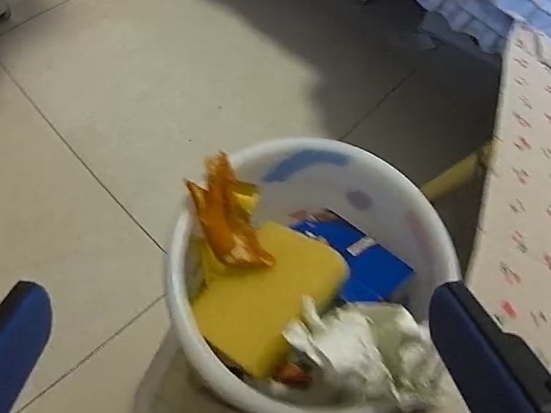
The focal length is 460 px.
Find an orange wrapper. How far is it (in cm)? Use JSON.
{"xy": [226, 203], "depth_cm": 26.1}
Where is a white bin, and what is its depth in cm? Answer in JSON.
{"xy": [300, 176], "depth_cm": 33.0}
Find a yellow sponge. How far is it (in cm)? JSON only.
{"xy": [243, 313], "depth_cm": 24.5}
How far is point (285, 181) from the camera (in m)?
0.334
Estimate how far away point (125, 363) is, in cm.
48.6
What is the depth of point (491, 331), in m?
0.080
